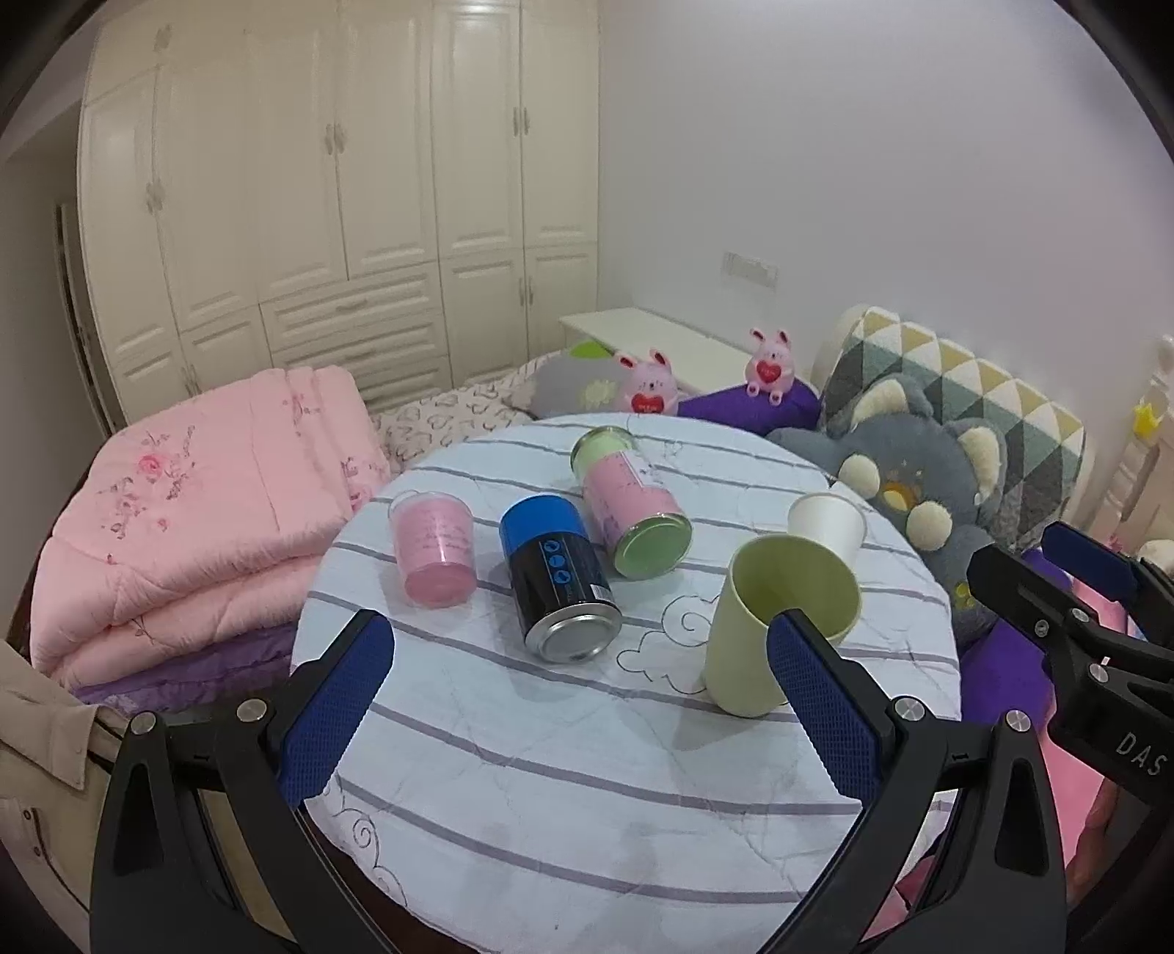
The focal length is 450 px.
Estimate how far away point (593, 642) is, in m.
0.279
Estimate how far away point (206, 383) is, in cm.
139.3
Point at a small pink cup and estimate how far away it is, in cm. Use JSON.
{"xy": [430, 525], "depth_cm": 31.9}
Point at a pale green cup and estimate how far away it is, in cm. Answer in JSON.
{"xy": [780, 571], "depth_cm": 25.3}
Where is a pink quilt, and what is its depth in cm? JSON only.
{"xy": [205, 514], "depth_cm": 63.2}
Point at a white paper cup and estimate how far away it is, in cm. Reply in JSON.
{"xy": [825, 518], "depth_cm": 31.4}
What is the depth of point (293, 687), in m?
0.070
